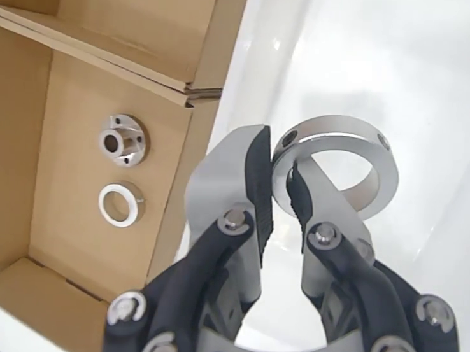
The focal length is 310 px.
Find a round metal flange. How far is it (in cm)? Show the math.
Position in the image: (121, 139)
Edge pixels: (110, 159), (139, 121)
Span in the image = √((139 − 110)² + (159 − 121)²) = 48 px
Real span ≈ 4.7 cm
Depth = focal length × real span / span in the image = 310 × 4.7 / 48 = 30.4 cm
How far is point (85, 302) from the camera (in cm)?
36.7
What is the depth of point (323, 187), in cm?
10.7
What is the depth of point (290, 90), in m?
0.27
